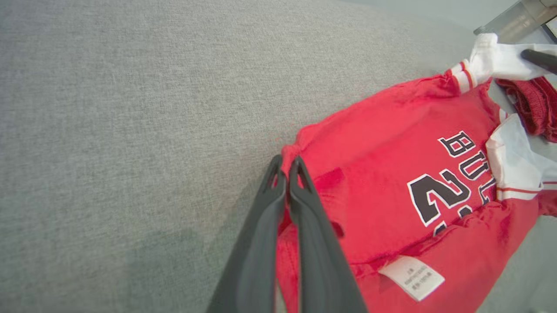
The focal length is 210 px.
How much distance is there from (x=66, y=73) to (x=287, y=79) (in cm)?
16.7

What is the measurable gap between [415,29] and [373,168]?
0.304m

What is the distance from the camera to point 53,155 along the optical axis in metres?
0.120

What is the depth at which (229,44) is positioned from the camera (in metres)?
0.194

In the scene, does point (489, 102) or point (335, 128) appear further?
point (489, 102)

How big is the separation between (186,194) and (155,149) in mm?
37

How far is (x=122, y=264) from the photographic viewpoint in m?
0.113

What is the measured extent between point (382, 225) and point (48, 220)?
0.742 ft

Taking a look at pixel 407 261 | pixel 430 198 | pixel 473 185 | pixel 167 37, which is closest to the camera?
pixel 407 261

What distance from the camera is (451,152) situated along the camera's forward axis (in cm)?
23.9

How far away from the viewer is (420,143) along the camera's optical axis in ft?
0.744

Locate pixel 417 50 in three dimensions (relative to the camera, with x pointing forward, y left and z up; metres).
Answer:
(0.310, -0.209, 0.148)

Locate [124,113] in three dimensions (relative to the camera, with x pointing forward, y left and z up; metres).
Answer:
(0.141, 0.105, 0.024)

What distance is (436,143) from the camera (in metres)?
0.236

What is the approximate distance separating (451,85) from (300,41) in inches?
7.59

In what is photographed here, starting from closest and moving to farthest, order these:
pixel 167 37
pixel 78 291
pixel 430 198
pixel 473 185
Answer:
pixel 78 291 < pixel 167 37 < pixel 430 198 < pixel 473 185

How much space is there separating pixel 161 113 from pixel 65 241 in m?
0.092

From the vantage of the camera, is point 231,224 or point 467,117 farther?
point 467,117

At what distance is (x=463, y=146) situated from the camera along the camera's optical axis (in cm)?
25.0

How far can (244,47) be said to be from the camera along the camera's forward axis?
198 millimetres

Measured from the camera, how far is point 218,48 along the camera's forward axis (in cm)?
18.8

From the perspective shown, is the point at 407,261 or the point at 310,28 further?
the point at 310,28

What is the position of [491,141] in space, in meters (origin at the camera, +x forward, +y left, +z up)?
(0.258, -0.272, 0.010)
